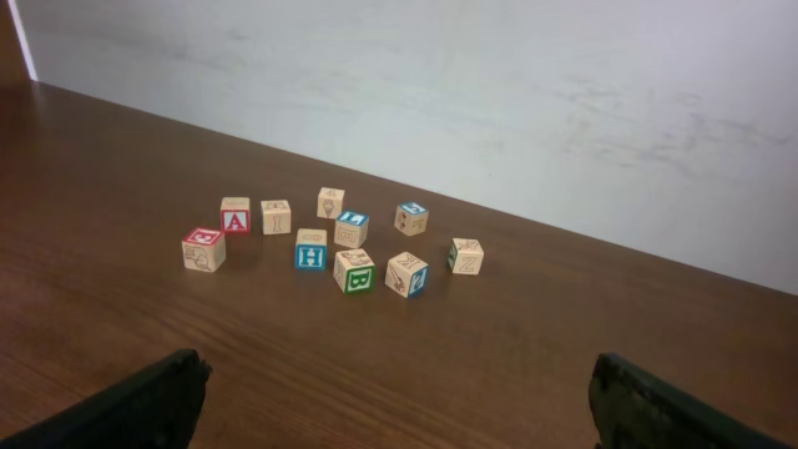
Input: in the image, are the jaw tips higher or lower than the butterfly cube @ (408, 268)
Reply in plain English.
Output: The jaw tips are lower in the image.
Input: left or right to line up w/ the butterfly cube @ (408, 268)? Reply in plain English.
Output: I'm going with right.
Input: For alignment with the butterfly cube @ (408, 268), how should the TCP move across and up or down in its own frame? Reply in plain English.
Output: Move 0.011 m to the right and 0.133 m down.
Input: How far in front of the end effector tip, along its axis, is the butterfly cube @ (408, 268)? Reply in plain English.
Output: Approx. 0.269 m.
